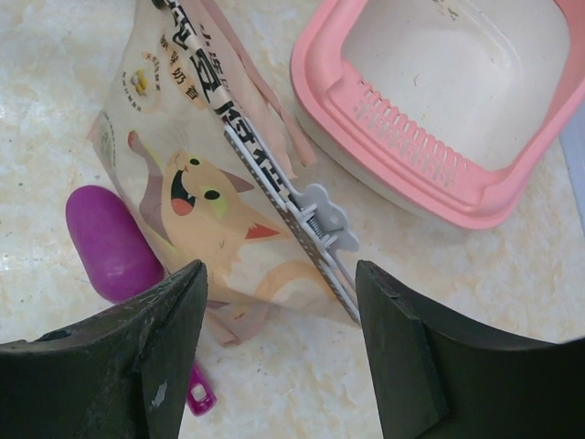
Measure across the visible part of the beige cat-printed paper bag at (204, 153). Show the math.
Physical span: about 21.0 cm
Edge pixels: (132, 32), (299, 310)
Span in the image = sqrt((299 - 132)^2 + (310 - 32)^2) = 324 px
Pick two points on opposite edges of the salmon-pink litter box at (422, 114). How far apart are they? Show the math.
Physical span: about 27.2 cm
Edge pixels: (298, 114), (571, 114)
Span in the image = 571 - 298 = 273 px
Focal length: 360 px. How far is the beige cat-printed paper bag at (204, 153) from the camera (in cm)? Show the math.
Distance = focal length * physical span / span in the image = 360 * 21.0 / 324 = 23.3 cm
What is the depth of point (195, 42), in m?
0.187
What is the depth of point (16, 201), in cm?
31.7
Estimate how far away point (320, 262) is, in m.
0.206
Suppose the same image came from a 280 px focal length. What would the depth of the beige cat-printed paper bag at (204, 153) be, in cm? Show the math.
Distance = focal length * physical span / span in the image = 280 * 21.0 / 324 = 18.1 cm
